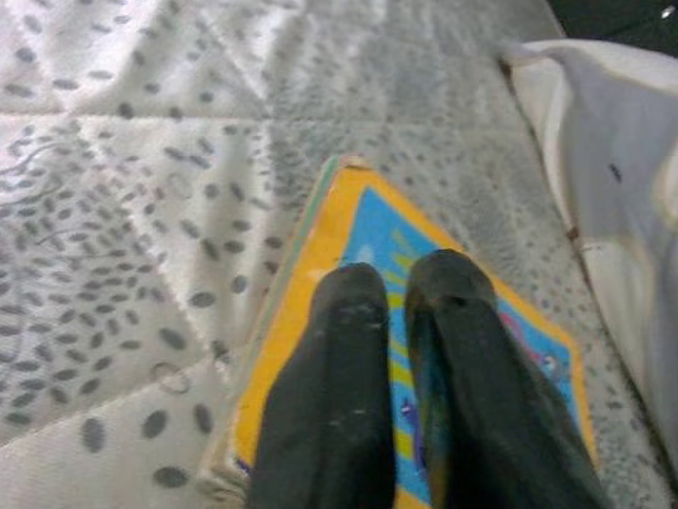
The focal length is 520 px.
### Quick check: how far is the point at (271, 213) from the point at (208, 33) in cm?
About 11.6cm, straight-line.

### what is distance of the point at (630, 381) to the camera
In cm, please.
Estimated at 35.8cm.

### How far away from the viewer does the point at (527, 183) sit in cm?
Close to 45.5cm.

### If you stretched a string from the point at (267, 8) straight to the point at (344, 188), how long would it be in cm?
Approximately 15.4cm.

### What is the distance between the camera and the point at (208, 33) in cm?
Looks like 26.9cm.

